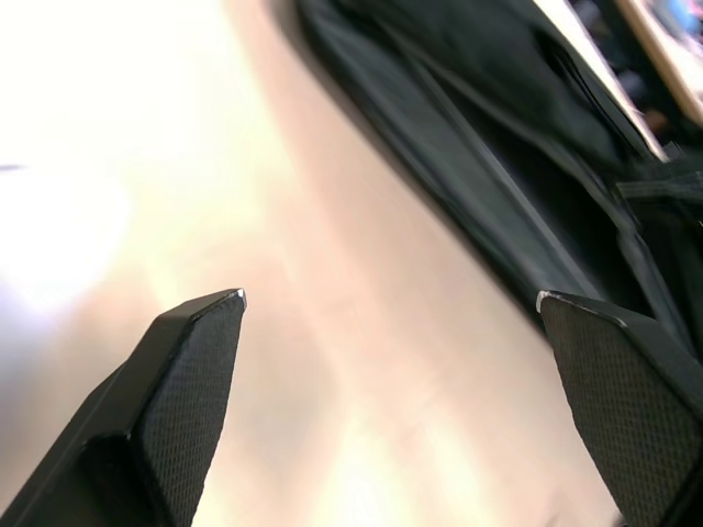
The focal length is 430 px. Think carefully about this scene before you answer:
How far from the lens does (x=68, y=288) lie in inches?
4.67

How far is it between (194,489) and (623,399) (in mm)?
71

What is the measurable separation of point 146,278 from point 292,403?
0.061 metres

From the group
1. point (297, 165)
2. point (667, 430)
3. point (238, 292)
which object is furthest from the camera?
point (297, 165)

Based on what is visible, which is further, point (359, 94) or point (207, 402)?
point (359, 94)

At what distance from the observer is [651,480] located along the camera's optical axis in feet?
0.208

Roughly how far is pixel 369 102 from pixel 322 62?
3.7 cm

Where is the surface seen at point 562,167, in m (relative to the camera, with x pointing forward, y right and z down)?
(0.265, 0.131, -0.059)

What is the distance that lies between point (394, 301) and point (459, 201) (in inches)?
3.10

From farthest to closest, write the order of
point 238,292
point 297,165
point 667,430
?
point 297,165, point 238,292, point 667,430

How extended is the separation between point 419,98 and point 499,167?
63 mm

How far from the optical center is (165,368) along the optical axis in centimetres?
6.4

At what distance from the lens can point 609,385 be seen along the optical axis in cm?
7.4

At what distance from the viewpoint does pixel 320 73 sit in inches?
9.49

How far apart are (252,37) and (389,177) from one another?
10.2 cm

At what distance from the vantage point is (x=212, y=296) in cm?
9.3

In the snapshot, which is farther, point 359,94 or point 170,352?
point 359,94

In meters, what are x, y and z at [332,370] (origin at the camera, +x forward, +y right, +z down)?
(0.159, -0.007, 0.039)

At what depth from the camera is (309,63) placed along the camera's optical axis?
0.240m

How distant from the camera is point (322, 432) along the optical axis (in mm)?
145

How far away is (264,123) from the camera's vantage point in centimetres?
20.2

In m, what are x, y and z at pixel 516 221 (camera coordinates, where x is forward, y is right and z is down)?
(0.250, 0.096, -0.024)

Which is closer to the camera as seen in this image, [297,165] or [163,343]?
[163,343]
